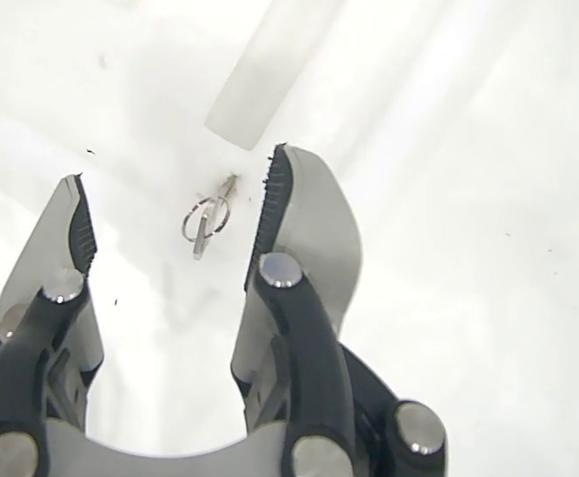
Operator: Let me know the depth of the spot at pixel <221, 42>.
(A) 15.6 cm (B) 10.9 cm
Robot: A
Operator: The spot at pixel <189, 303> or the spot at pixel <190, 18>, which one's closer?
(A) the spot at pixel <189, 303> (B) the spot at pixel <190, 18>
Robot: B
Operator: Check: the spot at pixel <469, 133> nearer than 10 cm to camera?
(A) Yes (B) No
Robot: B
Operator: What's the as-the-crow-flies distance from the spot at pixel <141, 266> to the spot at pixel <497, 268>?
(A) 10.3 cm (B) 17.1 cm (C) 6.2 cm
Robot: B
Operator: Roughly how far is the spot at pixel <221, 42> from the spot at pixel <469, 133> in the actual scene?
(A) 39.3 cm (B) 12.1 cm (C) 21.8 cm (D) 71.0 cm
Robot: B
Operator: Any idea how far the spot at pixel <189, 303> is from the spot at pixel <190, 18>?
(A) 13.5 cm (B) 24.4 cm
Robot: A
Operator: The spot at pixel <497, 268> or the spot at pixel <323, 241>: which one is nearer the camera?
(A) the spot at pixel <497, 268> (B) the spot at pixel <323, 241>
Robot: B
Operator: Say the depth of the spot at pixel <141, 266>.
(A) 20.3 cm (B) 39.8 cm
Robot: A
